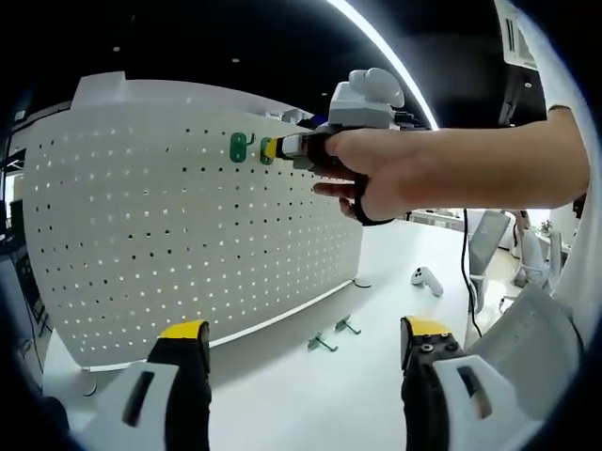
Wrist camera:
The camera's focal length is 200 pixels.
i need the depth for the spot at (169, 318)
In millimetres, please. 220 millimeters
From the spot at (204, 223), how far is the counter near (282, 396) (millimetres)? 261 millimeters
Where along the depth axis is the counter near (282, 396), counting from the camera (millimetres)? 199 millimeters
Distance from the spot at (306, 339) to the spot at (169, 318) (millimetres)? 235 millimeters
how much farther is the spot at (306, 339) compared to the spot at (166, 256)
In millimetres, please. 111 millimeters
